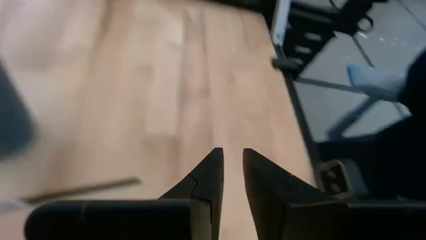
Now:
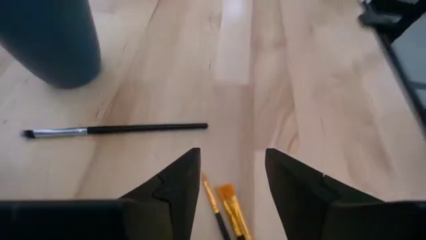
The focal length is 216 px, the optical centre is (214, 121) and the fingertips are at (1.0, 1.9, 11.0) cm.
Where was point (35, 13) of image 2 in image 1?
out of view
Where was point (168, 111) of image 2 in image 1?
[104, 170]
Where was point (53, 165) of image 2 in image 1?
out of view
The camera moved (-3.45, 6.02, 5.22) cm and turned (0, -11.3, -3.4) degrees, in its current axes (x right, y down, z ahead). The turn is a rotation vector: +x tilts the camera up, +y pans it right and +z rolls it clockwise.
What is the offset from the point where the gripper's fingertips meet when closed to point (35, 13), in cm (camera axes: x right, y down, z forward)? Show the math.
Same point in image 1: out of view, so can't triangulate
Depth ≈ 14.1 cm
Right of the camera = (x - centre x) * depth / focal length = (35 - 214) * 14.1 / 216 = -11.7 cm
Down from the camera = (y - centre y) * depth / focal length = (13 - 121) * 14.1 / 216 = -7.0 cm
From the fingertips = (right, down, depth) - fingertips = (-11.7, -7.0, 14.1) - (1.0, 1.9, 11.0) = (-12.7, -8.9, 3.1) cm
Would the fingertips close on that exact spot? no
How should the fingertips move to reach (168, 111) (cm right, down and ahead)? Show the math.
Same point in image 1: (104, 170)
Lens distortion: small
Corrected for the turn = (104, 170) rotated by (0, 11.3, 3.4) degrees = (151, 161)
Disparity in y = 161 - 111 = 50 px
Pixels from centre = 161 - 121 = 40 px
Depth = (focal length * move down - pixels from centre * move ahead) / disparity = (216 * 6.02 - 40 * 5.22) / 50 = (1300.32 - 208.8) / 50 = 1091.52 / 50 = 21.8 cm
Right of the camera = (x - centre x) * depth / focal length = (168 - 214) * 21.8 / 216 = -4.6 cm
Down from the camera = (y - centre y) * depth / focal length = (111 - 121) * 21.8 / 216 = -1.0 cm
From the fingertips = (right, down, depth) - fingertips = (-4.6, -1.0, 21.8) - (1.0, 1.9, 11.0) = (-5.6, -2.9, 10.8) cm
Would the fingertips close on that exact spot? no
